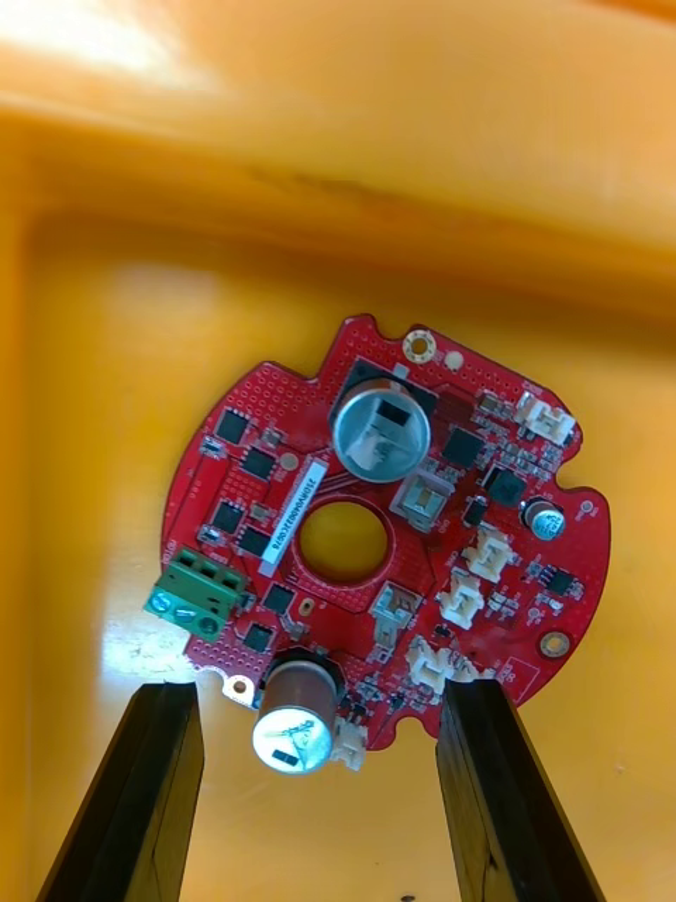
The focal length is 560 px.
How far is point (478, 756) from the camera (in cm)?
8.2
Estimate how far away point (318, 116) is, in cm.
9.6
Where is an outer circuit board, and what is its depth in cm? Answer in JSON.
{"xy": [380, 548], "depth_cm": 11.8}
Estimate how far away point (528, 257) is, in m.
0.107
